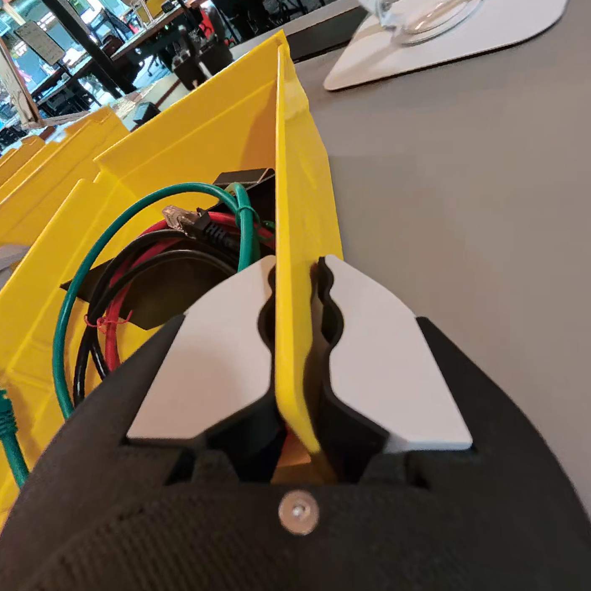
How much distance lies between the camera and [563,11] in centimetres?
24.5

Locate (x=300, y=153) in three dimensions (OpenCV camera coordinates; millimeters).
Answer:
(3, -76, 177)

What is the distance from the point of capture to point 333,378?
0.08 meters

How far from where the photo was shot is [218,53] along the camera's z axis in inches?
23.91

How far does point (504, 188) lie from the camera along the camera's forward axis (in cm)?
19.7

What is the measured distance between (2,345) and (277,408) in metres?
0.21

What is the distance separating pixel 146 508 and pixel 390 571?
1.40 inches

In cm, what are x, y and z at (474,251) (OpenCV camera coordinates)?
(10.0, -2.5, 18.6)

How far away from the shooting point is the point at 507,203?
19.1 cm

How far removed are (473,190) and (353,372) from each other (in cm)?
18.1

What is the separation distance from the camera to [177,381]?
0.253 feet

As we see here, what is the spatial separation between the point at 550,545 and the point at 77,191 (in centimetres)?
35.2

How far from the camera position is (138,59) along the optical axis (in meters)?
2.62

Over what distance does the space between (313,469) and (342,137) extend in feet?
0.97

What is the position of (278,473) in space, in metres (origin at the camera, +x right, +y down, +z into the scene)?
(-0.006, 0.061, 0.120)

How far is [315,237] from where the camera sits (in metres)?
0.15

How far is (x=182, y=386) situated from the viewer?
2.98 inches
